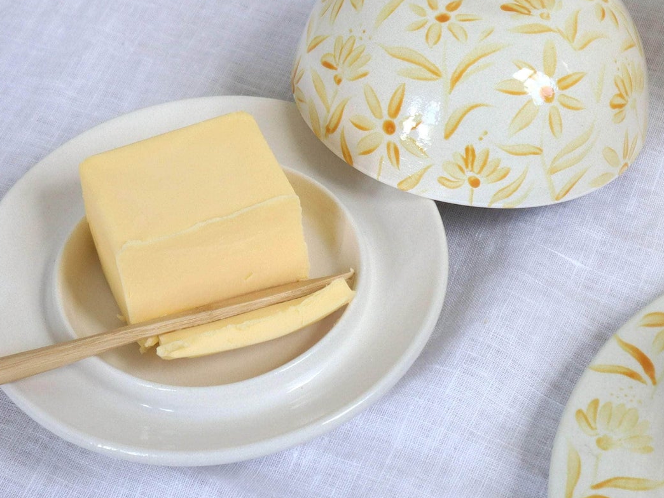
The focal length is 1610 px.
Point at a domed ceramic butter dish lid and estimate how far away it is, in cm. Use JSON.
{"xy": [474, 64], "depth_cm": 51.7}
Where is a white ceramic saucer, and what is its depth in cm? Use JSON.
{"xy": [217, 383], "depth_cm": 49.4}
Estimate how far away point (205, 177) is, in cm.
50.1
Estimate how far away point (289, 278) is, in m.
0.509
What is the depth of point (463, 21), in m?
0.523
